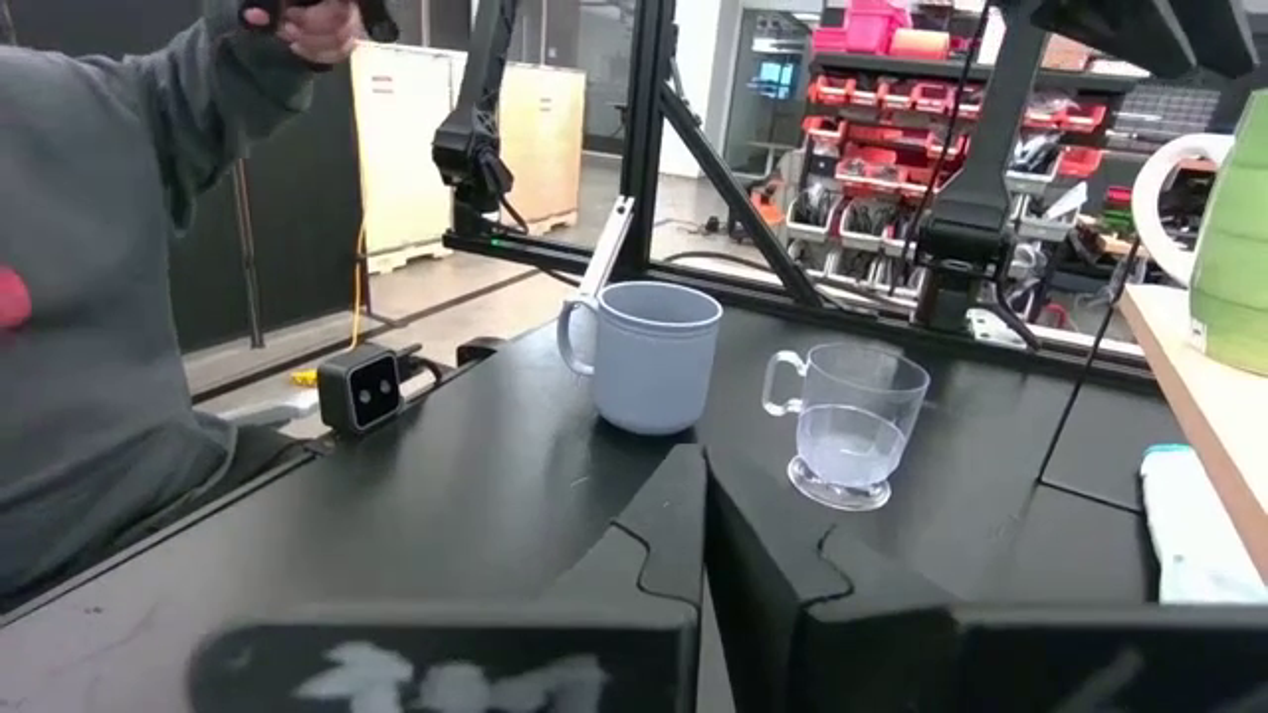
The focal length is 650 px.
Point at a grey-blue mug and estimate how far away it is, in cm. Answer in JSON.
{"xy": [636, 379], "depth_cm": 42.8}
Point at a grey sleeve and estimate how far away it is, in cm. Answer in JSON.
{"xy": [222, 86], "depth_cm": 52.1}
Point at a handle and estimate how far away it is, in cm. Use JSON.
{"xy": [785, 357], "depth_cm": 41.9}
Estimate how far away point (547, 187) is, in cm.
365.4
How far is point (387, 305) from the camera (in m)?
2.964
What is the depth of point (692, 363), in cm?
43.2
